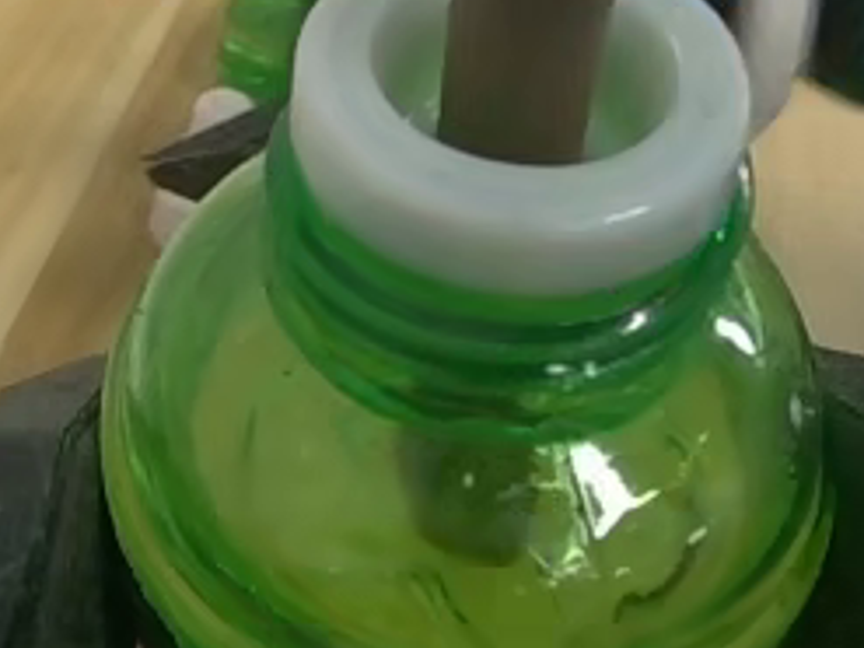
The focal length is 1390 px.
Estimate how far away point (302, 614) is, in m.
0.07
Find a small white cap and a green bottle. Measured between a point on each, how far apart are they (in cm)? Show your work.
Small white cap: at (533, 232), depth ≈ 6.0 cm
Green bottle: at (463, 478), depth ≈ 6.8 cm
Gap in the image plane ≈ 1.2 cm
Depth gap = 6.8 - 6.0 = 0.8 cm
Distance = sqrt(gap in the image plane^2 + depth gap^2) = sqrt(1.2^2 + 0.8^2) = 1.4 cm
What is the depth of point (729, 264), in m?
0.07
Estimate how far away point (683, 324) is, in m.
0.07
